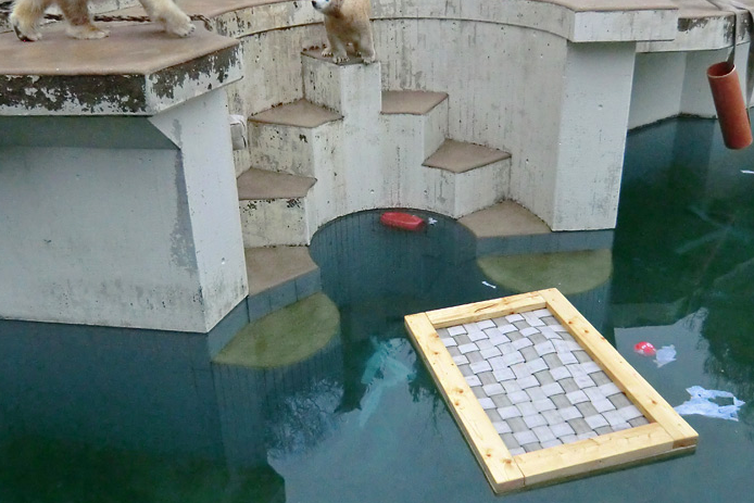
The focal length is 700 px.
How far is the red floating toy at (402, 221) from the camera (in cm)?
612.1
